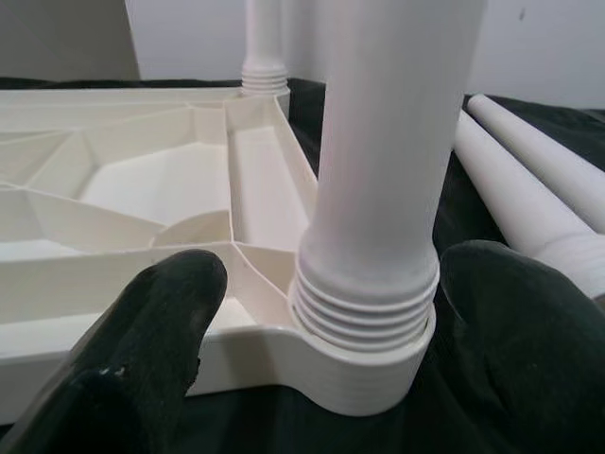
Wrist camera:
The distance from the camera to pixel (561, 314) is 6 cm.
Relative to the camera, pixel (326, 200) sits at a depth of 11 cm.
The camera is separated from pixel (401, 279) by 11 cm.
